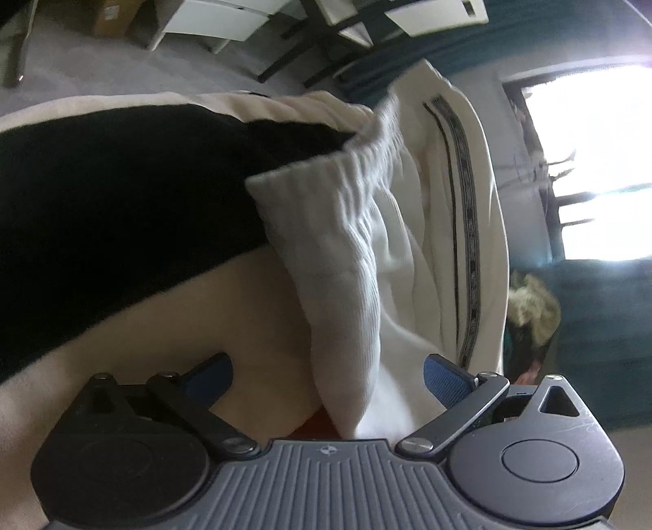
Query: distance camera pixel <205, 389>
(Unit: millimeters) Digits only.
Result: 109
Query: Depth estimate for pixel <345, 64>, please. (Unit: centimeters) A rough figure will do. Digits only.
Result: 120
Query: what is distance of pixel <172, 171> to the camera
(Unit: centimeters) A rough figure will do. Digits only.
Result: 12
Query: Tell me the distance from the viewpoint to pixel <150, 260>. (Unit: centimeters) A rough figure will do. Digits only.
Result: 11
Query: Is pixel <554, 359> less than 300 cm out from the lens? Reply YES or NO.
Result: YES
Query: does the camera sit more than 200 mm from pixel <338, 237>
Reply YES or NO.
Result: NO
